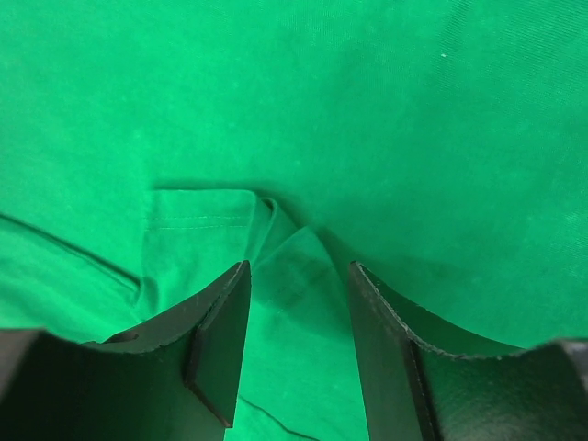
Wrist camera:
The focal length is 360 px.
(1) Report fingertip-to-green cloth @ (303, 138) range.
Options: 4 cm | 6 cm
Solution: 6 cm
